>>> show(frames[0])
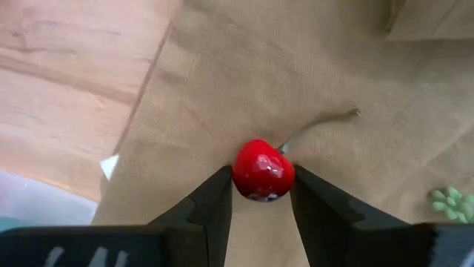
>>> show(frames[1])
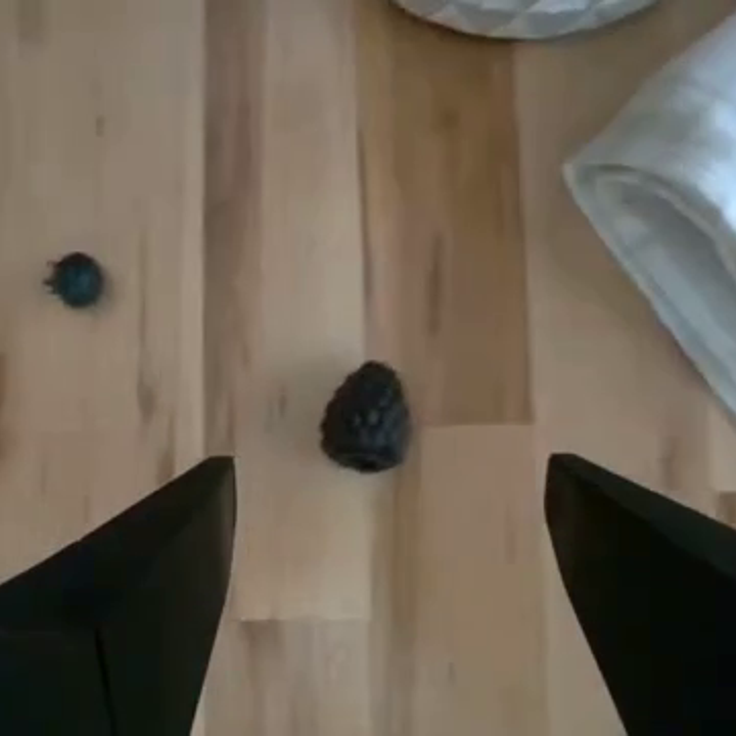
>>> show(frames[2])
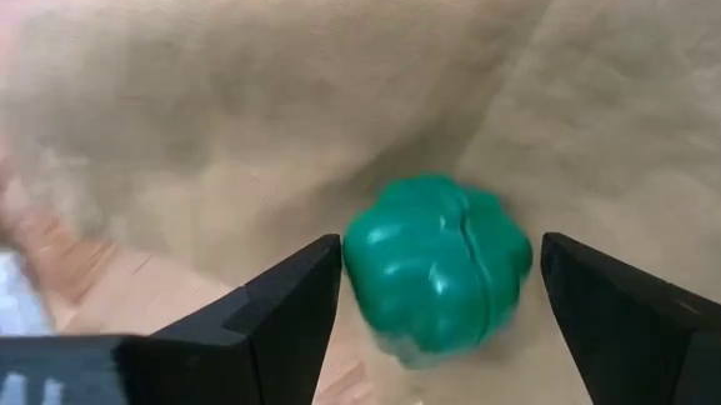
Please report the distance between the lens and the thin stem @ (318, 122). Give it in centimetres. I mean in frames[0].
About 9.7 cm.
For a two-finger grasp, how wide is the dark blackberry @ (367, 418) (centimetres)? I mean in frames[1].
Around 2.2 cm across.
